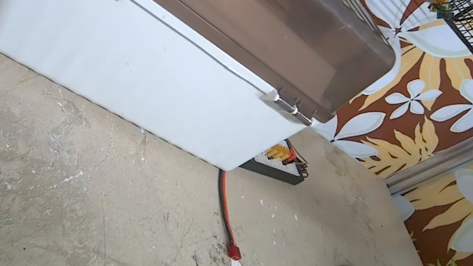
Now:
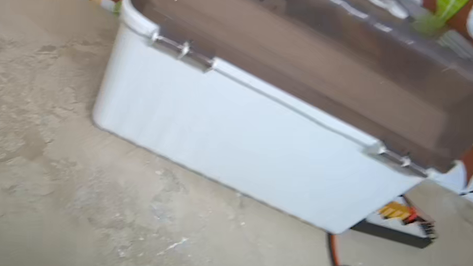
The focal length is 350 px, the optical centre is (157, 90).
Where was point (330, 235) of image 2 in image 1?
[221, 171]
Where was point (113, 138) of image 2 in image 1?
[9, 62]
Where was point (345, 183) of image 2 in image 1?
[242, 126]
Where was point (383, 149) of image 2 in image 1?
[277, 97]
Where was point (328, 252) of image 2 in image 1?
[218, 187]
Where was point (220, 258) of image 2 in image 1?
[116, 192]
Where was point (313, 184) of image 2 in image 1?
[213, 126]
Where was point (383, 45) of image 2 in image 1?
out of view
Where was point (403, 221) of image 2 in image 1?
[283, 161]
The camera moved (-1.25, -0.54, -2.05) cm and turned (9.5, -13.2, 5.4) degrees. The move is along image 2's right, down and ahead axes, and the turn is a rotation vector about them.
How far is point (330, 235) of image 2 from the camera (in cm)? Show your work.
Match in image 1: (221, 171)
Lens distortion: small, but non-square pixels can throw off triangulation
Depth ≈ 40.2 cm
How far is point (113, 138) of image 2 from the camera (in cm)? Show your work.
Match in image 1: (9, 62)
Lens distortion: small
Corrected for the turn = (9, 62) rotated by (-9.5, 13.2, -5.4) degrees = (98, 130)
Disparity in x = 98 - 113 = -15 px
Pixels from centre = 98 - 157 = -59 px
Depth = (focal length * move right - pixels from centre * move ahead) / disparity = (350 * (-1.25) - (-59) * (-2.05)) / (-15) = (-437.5 - 120.95) / (-15) = -558.45 / (-15) = 37.2 cm
